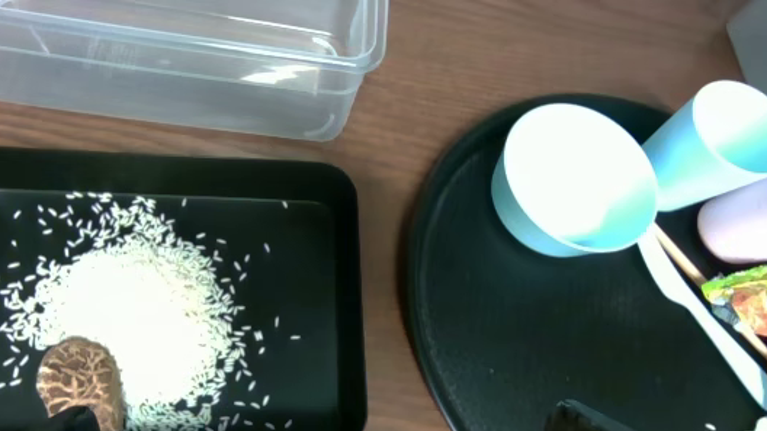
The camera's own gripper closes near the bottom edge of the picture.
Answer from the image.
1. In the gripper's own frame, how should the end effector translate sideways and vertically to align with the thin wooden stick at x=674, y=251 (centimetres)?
right by 28.0 cm, then down by 8.5 cm
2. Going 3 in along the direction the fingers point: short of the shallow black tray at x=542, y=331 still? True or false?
true
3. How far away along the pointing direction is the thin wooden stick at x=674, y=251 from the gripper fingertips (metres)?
0.270 m
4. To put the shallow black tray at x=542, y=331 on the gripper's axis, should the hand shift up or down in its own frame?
down
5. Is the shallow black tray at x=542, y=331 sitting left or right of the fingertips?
right
